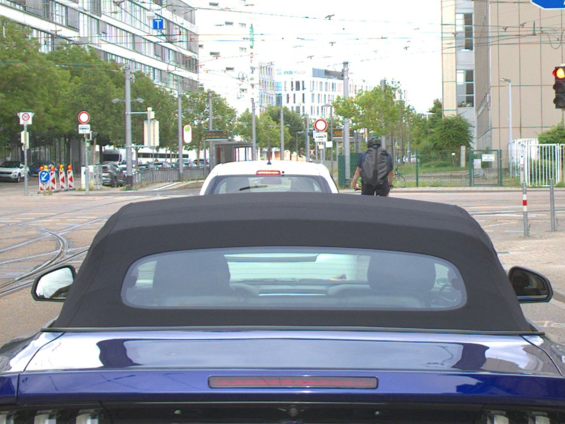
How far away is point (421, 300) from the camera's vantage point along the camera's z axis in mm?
5191

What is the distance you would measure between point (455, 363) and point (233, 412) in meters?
0.81

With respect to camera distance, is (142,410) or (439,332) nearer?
(142,410)

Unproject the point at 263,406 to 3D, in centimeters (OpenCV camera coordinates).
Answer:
(-4, 46, 367)

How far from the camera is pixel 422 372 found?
3916mm

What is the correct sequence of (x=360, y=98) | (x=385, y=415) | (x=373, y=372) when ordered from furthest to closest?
(x=360, y=98) > (x=373, y=372) > (x=385, y=415)

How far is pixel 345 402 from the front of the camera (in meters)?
3.57

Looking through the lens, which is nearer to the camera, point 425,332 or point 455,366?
point 455,366

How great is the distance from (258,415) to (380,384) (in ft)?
1.15

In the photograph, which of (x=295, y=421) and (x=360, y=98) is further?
(x=360, y=98)

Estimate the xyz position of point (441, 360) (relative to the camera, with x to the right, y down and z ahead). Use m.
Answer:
(0.42, 0.39, 4.09)

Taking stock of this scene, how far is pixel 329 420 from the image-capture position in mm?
3553

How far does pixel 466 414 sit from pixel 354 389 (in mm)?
284

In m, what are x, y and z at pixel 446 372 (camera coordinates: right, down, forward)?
(0.41, 0.40, 3.91)

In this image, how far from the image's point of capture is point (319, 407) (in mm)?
3605

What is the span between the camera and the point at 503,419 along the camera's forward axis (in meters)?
3.67

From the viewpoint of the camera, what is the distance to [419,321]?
4.61 metres

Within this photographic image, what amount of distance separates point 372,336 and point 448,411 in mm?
589

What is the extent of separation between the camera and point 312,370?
13.0 ft

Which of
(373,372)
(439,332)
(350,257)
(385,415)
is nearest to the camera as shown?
(385,415)

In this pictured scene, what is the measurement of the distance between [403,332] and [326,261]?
1.44ft

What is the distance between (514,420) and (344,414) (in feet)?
1.31

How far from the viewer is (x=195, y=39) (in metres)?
51.1
